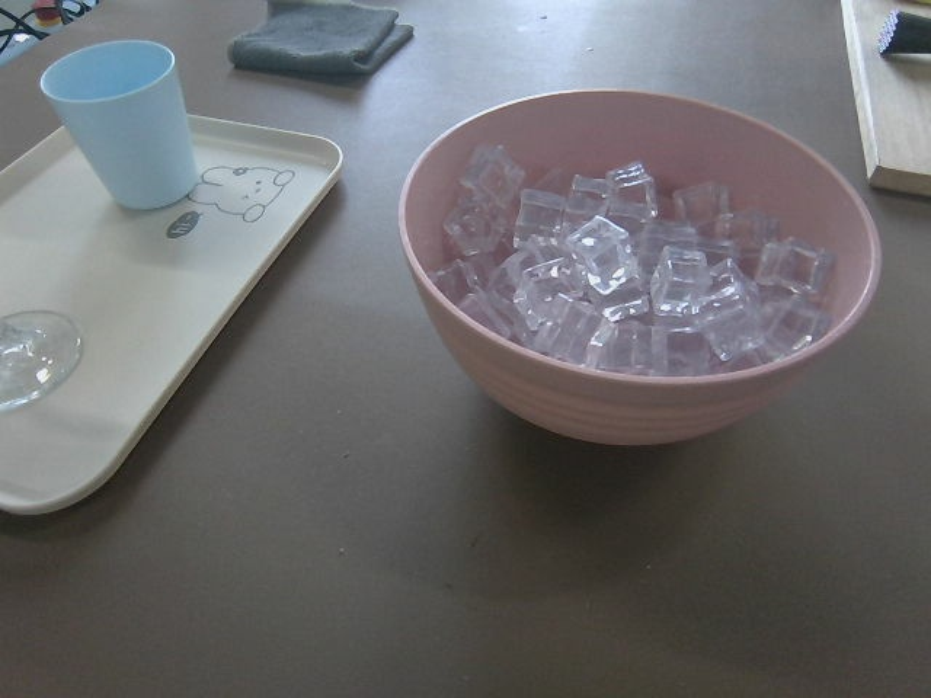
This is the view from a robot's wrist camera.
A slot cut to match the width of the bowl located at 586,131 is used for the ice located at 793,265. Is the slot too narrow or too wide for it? too wide
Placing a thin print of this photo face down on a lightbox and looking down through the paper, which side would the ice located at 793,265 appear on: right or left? left
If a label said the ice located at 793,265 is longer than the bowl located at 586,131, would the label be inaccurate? yes
